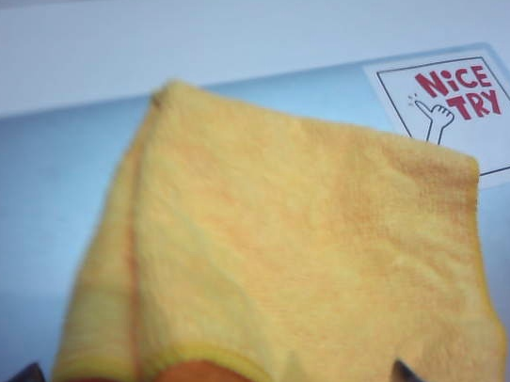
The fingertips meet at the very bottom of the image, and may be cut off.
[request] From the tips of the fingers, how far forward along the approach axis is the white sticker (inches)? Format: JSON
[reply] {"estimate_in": 7.1}
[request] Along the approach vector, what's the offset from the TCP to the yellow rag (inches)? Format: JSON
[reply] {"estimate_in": 3.5}
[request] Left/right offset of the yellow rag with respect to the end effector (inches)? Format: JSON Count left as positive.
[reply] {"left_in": -0.7}
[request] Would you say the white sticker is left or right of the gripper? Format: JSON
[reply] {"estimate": "right"}
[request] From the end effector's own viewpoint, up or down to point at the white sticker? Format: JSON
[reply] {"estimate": "up"}
